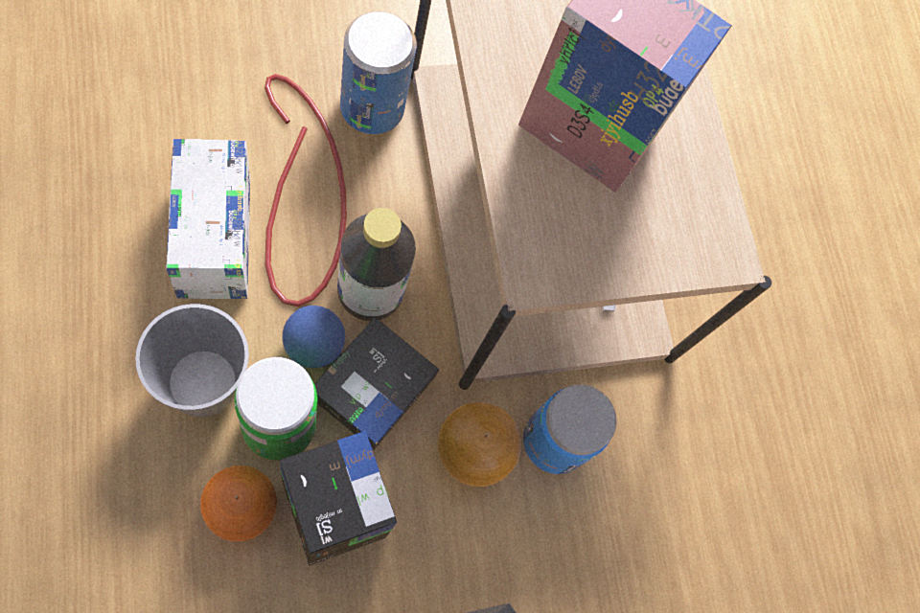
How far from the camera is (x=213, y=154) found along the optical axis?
2.912 feet

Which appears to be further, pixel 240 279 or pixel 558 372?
pixel 558 372

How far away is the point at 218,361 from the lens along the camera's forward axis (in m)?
0.90

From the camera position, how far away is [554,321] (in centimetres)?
95.1

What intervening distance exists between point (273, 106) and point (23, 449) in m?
0.40

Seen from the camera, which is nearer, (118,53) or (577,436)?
(577,436)

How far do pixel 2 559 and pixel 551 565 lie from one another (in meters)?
0.47

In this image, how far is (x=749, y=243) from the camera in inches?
30.67

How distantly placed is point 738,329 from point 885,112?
0.33m

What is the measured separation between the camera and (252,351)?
3.003ft

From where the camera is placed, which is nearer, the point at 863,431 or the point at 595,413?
the point at 595,413

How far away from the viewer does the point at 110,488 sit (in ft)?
2.81

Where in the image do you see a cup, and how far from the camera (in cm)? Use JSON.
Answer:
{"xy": [193, 359], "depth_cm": 90.1}

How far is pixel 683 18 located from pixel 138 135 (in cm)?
56.1

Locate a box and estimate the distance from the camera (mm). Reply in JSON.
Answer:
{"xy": [618, 79], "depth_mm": 663}

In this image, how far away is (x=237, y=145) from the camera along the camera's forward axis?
2.933 feet

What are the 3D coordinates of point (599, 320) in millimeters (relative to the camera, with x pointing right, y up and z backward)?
(135, -13, -958)

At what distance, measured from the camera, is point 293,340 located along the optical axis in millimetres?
874

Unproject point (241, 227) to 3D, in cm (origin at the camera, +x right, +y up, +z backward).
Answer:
(-19.1, 6.9, -86.9)
